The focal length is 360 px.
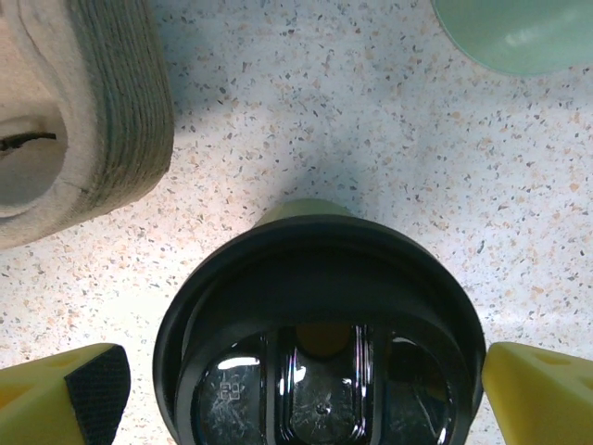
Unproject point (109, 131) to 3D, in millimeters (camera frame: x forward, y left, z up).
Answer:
(93, 48, 24)

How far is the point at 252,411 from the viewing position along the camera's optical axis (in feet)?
0.273

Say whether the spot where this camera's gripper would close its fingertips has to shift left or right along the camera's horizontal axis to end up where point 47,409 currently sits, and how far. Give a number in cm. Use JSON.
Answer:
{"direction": "left", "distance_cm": 4.8}

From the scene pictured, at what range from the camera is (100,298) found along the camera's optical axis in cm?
20.9

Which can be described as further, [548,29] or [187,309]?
[548,29]

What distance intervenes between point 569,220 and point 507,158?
52mm

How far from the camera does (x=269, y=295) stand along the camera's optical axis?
0.242 feet

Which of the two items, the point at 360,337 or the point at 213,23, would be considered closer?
the point at 360,337

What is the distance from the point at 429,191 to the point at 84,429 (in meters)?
0.176

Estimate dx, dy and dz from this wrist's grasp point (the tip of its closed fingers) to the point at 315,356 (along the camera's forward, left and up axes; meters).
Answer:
(-0.014, -0.002, 0.006)

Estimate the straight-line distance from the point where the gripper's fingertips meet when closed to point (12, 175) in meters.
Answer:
0.103

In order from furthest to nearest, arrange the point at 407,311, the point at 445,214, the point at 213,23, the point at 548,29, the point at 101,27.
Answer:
the point at 445,214, the point at 213,23, the point at 548,29, the point at 101,27, the point at 407,311

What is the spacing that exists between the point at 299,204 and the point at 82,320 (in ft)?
0.484

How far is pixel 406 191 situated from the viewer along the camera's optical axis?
19.3cm

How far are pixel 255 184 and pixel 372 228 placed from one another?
0.402 feet

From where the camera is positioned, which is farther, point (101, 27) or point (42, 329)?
point (42, 329)

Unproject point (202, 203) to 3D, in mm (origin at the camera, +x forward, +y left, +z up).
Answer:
(195, 51, 12)

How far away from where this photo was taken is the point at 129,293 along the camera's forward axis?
0.684 feet

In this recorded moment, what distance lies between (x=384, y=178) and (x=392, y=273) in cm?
12.1

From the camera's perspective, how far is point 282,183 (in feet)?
0.630

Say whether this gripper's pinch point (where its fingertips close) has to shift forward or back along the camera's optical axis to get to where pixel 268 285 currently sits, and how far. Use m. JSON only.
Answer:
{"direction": "back", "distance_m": 0.017}

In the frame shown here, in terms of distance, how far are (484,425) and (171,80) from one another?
0.911 ft

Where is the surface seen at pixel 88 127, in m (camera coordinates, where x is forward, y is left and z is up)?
(0.089, 0.052, 0.024)

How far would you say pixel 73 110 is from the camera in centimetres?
8.8

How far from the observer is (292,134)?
7.32 inches

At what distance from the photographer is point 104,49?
9.2 cm

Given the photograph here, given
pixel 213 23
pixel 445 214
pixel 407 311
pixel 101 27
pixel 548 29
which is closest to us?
pixel 407 311
